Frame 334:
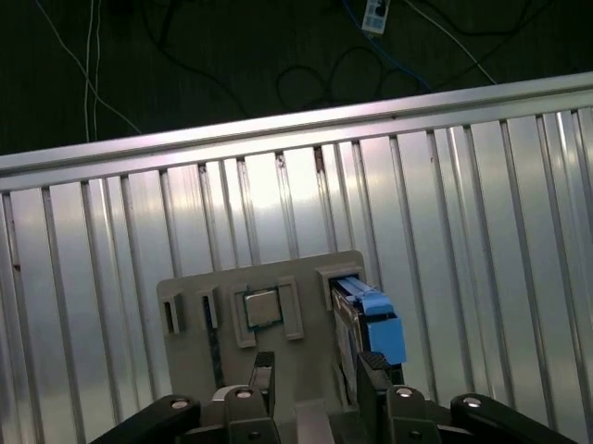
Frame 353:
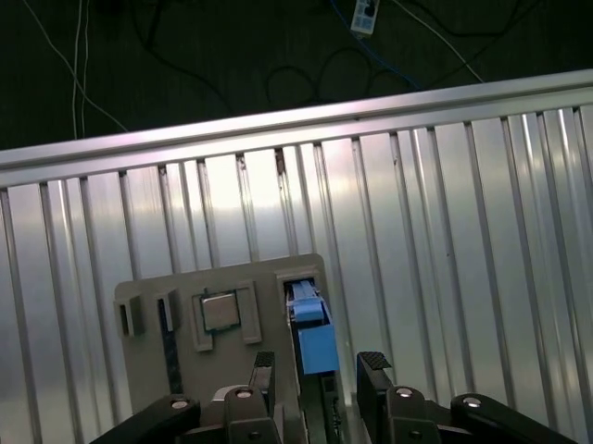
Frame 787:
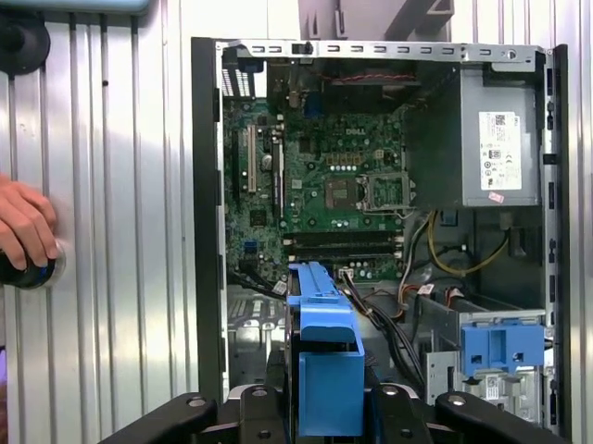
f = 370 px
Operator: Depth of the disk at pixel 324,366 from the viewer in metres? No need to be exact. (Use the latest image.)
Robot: 0.12 meters
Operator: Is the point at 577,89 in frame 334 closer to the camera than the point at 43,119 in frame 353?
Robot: yes
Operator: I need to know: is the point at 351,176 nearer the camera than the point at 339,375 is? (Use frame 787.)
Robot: no
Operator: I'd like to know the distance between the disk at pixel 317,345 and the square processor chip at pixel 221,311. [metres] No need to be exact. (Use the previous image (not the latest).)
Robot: 0.16 meters
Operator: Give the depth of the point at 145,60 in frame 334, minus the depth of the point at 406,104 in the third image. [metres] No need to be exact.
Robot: 0.73 meters
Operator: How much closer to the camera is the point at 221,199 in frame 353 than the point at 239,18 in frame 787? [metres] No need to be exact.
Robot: 0.13 meters
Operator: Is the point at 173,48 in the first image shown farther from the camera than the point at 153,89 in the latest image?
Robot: yes
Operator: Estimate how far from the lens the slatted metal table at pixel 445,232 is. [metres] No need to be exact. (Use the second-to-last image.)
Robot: 0.38 meters
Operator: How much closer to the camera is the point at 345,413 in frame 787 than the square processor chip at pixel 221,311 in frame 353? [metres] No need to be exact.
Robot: 0.24 meters
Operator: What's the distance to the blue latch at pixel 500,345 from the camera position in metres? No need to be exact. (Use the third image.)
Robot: 0.36 meters
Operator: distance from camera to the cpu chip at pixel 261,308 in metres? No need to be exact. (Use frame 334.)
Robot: 0.36 meters
